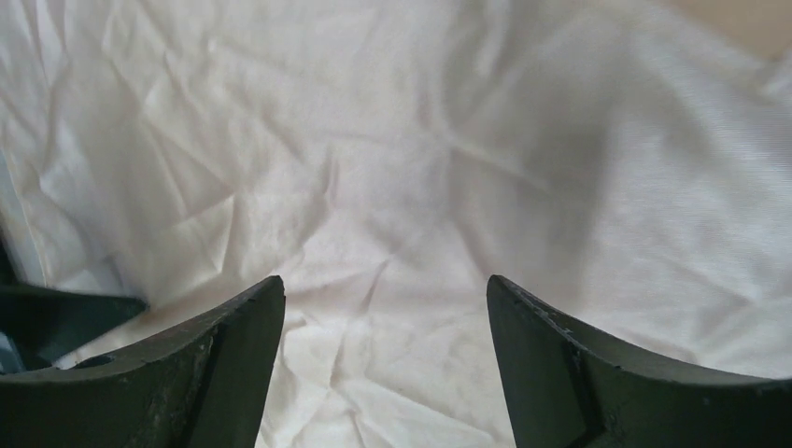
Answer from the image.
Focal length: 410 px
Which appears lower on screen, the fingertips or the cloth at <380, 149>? the fingertips
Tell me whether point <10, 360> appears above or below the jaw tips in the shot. below
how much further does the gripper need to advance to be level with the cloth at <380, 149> 62 mm
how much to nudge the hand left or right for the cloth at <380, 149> left: 3 mm
